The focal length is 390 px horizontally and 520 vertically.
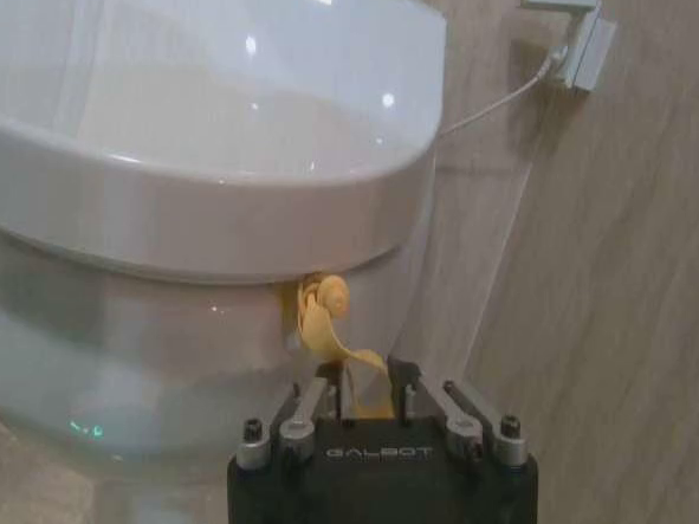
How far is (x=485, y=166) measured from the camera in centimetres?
76.6

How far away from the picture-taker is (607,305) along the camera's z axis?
53.8cm

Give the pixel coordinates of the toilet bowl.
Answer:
(148, 360)

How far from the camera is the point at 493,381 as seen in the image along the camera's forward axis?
832mm

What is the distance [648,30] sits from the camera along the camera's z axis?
1.878 feet

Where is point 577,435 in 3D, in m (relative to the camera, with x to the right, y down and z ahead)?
(0.328, 0.187, 0.539)

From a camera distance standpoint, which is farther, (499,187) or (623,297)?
(499,187)

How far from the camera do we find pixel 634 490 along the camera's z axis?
426mm

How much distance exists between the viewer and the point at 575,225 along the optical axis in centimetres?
66.0

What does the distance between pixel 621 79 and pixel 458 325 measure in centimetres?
44.4

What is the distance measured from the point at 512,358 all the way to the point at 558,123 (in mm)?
363

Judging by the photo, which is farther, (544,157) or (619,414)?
(544,157)

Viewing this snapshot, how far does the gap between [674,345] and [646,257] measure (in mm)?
105

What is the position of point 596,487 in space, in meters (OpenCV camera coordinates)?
(0.317, 0.217, 0.481)

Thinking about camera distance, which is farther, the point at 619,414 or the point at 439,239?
the point at 439,239

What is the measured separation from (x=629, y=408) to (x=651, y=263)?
0.461 feet

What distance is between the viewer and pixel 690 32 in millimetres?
493

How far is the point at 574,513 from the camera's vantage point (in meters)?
0.510
